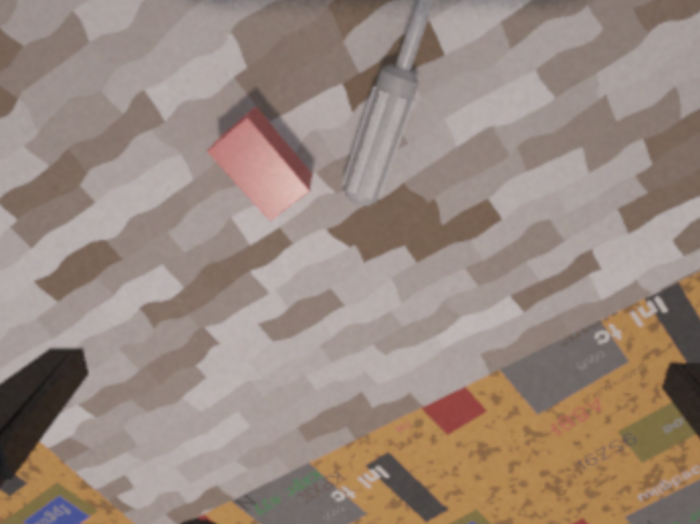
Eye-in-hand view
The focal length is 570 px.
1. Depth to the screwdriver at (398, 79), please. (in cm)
22.8 centimetres.
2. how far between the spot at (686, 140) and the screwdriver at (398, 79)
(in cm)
13.7 centimetres.
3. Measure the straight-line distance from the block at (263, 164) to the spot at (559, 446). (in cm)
24.1 centimetres.
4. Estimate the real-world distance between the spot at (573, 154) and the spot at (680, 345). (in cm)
13.0 centimetres.
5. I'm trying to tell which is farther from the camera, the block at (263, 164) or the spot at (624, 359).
The spot at (624, 359).
